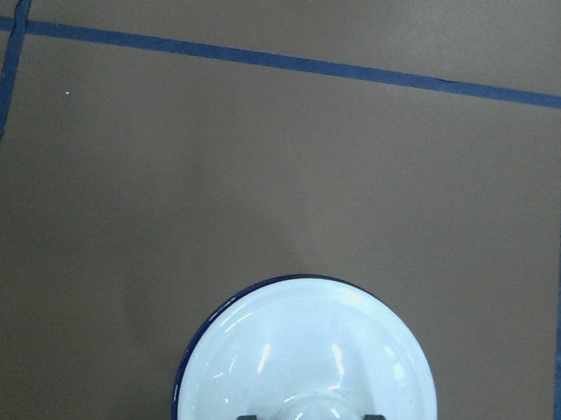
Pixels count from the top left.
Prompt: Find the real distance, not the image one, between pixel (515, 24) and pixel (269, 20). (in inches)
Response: 7.3

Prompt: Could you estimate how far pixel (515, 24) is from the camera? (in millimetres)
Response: 315

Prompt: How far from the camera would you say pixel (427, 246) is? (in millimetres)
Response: 293

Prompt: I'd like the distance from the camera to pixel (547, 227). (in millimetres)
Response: 300

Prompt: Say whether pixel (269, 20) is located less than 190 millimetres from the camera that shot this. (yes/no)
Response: No

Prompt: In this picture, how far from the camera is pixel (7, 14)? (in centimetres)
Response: 29.1

